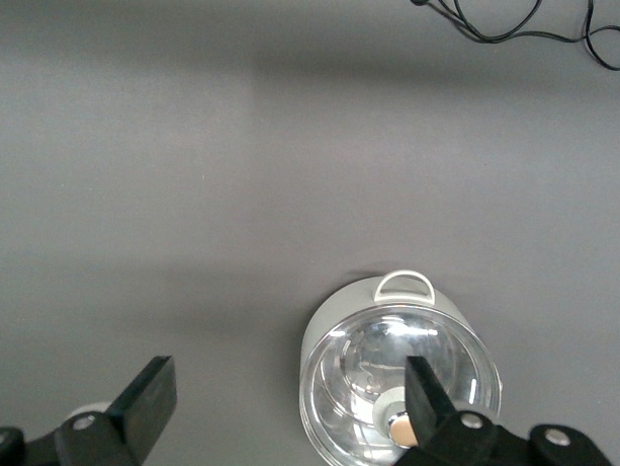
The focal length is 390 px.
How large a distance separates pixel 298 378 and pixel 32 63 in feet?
1.996

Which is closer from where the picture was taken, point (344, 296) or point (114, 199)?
point (344, 296)

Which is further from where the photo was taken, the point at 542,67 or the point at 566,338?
the point at 566,338

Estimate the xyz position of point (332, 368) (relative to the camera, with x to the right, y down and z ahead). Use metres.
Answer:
(0.031, 0.191, 0.553)

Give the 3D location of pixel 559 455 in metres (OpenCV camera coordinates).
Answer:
(0.057, 0.051, 0.090)

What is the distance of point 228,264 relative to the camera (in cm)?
58.8

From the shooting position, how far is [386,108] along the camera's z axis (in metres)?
0.547

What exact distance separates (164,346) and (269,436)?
0.726 ft

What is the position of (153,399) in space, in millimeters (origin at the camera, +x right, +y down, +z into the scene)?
(-53, 56, 132)

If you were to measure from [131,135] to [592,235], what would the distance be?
682 mm

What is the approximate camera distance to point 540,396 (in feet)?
1.968

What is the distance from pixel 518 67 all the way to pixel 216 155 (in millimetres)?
438

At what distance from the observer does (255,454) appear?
2.080 ft

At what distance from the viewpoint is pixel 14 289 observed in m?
0.606

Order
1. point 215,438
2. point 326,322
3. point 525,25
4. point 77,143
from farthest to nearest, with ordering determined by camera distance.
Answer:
point 215,438
point 77,143
point 525,25
point 326,322

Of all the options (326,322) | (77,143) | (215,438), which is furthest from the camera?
(215,438)

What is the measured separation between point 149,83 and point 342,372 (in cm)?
49.9

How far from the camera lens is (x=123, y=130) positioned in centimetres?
56.4

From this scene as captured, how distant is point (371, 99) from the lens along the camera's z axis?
54.6 centimetres

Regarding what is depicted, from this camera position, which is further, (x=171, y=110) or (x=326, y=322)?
(x=171, y=110)

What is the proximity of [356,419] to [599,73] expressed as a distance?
1.874 feet

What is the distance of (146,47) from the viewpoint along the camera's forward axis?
0.546m

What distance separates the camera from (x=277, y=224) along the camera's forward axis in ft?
1.891
